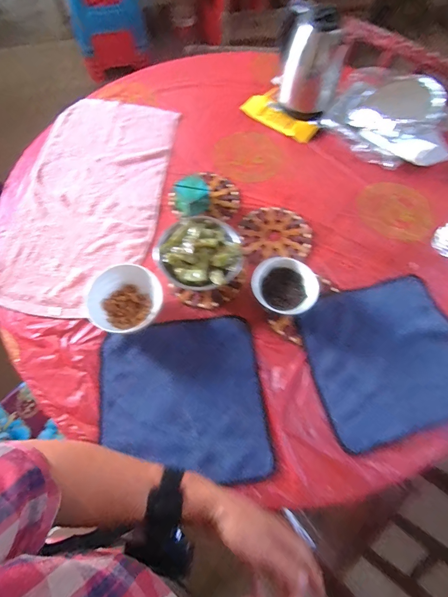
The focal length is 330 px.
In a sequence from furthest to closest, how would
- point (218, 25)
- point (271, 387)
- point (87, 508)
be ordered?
1. point (218, 25)
2. point (271, 387)
3. point (87, 508)

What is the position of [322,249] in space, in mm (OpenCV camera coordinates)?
(221, -111, 754)

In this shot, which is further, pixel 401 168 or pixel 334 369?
pixel 401 168

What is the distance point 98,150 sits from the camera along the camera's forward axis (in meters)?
0.868

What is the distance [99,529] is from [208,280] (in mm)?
422

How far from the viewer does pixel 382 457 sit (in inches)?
23.07

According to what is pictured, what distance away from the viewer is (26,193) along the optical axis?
0.803m

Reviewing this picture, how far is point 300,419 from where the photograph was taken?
24.06 inches

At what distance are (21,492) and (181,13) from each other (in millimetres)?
2655

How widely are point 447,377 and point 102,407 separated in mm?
644

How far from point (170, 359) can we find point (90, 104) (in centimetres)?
77.1

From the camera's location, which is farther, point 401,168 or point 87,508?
point 401,168

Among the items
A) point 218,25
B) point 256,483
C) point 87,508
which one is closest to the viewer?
point 87,508

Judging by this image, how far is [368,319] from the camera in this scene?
67.8cm

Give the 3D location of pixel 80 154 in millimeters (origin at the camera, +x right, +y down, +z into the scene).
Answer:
(-377, -379, 868)

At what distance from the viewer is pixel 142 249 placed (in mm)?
748

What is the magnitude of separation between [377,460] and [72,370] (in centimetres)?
57.6

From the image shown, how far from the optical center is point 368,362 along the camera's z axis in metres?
0.651

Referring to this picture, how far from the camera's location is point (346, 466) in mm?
583

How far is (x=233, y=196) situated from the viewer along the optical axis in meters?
0.811

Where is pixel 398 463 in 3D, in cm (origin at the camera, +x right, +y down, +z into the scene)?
(29.8, 28.2, 58.2)

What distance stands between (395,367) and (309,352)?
0.163 metres

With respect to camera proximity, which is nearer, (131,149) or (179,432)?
(179,432)
